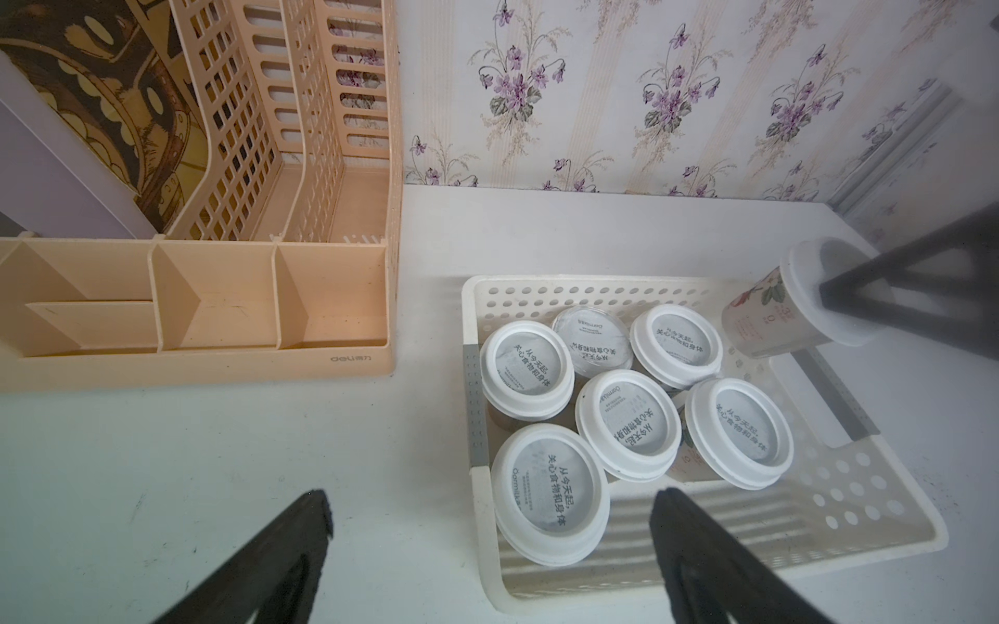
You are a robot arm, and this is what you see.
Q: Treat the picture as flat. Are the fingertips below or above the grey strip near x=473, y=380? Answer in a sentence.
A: The fingertips appear below the grey strip near x=473, y=380 in the picture.
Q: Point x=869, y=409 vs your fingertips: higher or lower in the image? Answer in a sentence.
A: Point x=869, y=409 is higher in the image.
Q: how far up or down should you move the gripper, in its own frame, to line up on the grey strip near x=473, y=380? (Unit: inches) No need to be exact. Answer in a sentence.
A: Go 2 inches down.
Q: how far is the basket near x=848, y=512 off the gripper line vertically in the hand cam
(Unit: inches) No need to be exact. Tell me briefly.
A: Should be 6 inches down.
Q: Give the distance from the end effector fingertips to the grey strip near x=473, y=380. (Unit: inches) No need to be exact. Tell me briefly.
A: Estimated at 5 inches.
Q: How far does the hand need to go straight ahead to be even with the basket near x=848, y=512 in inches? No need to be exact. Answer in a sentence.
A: It's 4 inches.
